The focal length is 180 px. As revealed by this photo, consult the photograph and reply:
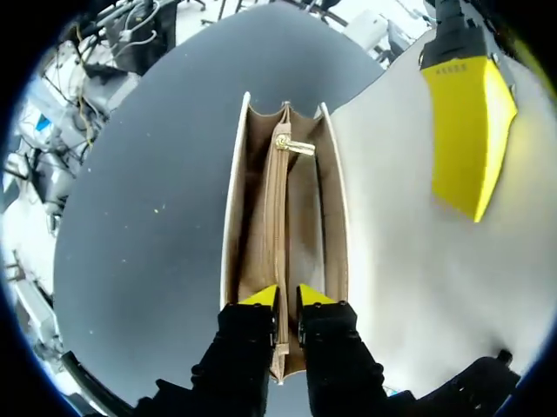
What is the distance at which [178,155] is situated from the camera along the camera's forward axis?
0.178 m

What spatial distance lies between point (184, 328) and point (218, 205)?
0.161m

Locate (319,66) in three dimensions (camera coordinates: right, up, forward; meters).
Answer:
(0.062, 0.293, 0.269)

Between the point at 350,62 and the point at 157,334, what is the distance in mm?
627

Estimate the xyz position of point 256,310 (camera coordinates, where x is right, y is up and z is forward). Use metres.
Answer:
(-0.015, -0.044, 0.076)

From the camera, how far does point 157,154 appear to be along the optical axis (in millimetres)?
166

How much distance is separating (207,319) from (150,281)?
82 mm

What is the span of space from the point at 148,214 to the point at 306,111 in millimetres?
258

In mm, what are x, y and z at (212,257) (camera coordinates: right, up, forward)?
(-85, -47, 191)

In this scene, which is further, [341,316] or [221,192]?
[221,192]

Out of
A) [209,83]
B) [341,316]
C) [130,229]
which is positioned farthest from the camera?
[209,83]

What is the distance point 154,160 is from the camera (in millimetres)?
165

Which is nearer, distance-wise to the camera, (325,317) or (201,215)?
(325,317)

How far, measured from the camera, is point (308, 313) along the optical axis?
73 mm

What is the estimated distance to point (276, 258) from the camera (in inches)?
4.08

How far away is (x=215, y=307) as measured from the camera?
188 mm

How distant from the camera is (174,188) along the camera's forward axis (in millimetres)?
176

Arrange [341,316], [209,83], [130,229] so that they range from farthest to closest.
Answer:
[209,83]
[130,229]
[341,316]

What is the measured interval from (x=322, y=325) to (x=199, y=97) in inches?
10.57

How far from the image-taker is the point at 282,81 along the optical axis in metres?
0.235

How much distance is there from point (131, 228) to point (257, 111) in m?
0.215

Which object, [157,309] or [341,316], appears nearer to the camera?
[341,316]

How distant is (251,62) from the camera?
8.46 inches
